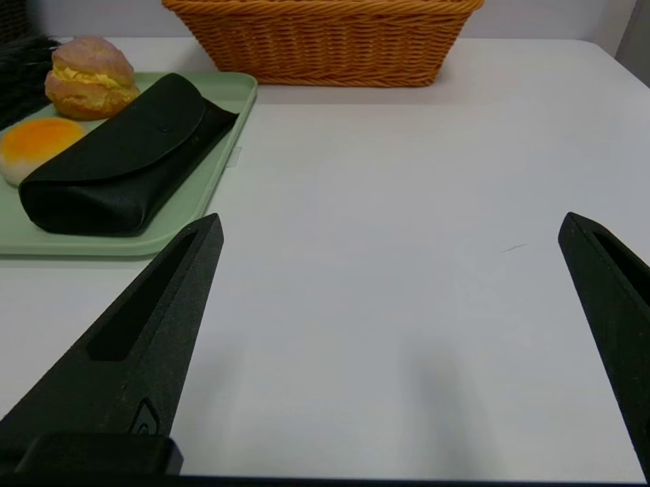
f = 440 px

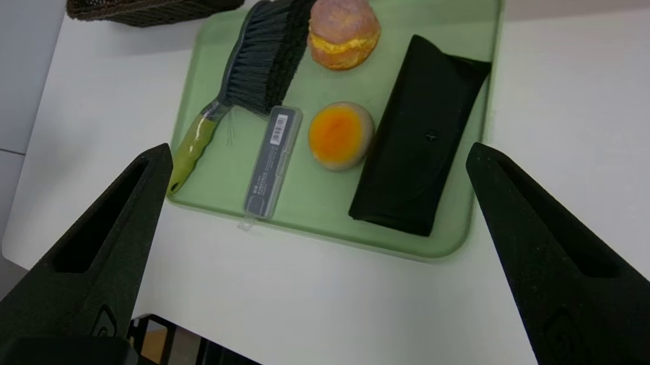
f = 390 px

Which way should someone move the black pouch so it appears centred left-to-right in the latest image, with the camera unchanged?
Left.

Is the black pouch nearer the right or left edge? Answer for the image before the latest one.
Left.

